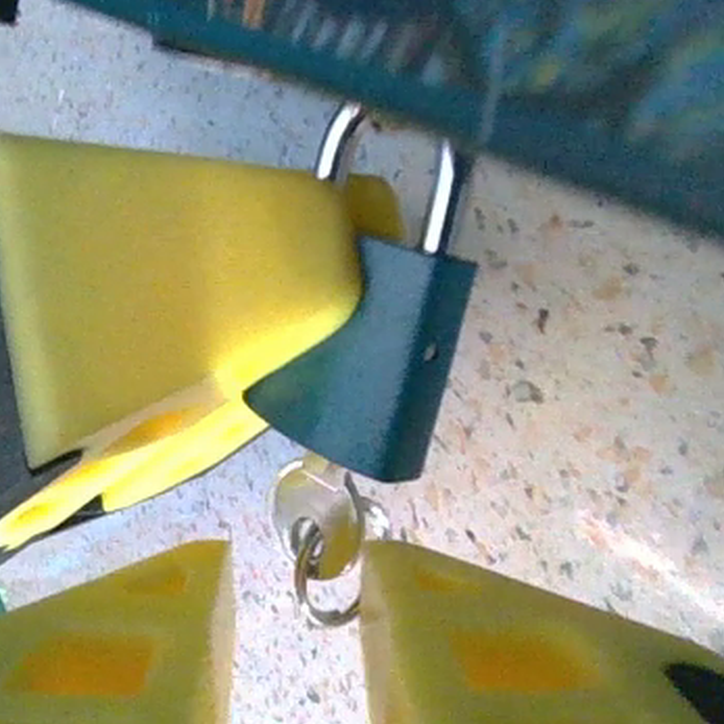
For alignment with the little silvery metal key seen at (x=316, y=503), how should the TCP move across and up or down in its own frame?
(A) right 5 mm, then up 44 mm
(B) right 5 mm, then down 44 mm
B
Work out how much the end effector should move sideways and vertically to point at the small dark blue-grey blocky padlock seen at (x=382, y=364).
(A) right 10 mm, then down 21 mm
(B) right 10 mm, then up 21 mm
B
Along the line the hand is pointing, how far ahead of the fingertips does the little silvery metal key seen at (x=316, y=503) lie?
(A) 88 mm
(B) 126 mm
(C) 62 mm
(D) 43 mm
C
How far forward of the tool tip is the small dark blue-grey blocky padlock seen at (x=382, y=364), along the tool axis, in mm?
13 mm.
